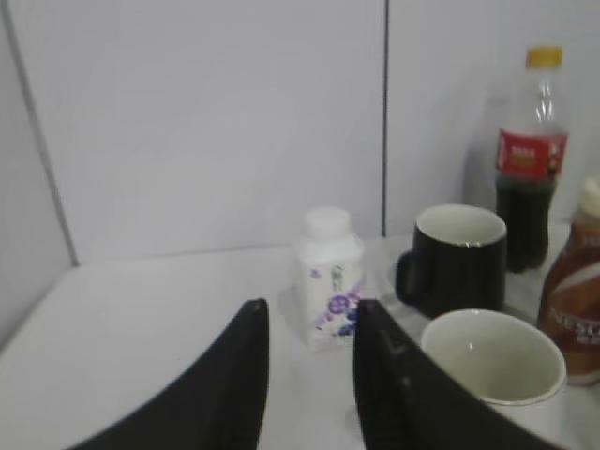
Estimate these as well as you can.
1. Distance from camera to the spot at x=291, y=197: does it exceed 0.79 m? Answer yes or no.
No
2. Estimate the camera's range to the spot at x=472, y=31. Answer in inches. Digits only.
20.0
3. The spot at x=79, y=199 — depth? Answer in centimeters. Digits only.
55.4
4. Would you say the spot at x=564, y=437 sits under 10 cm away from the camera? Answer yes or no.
No
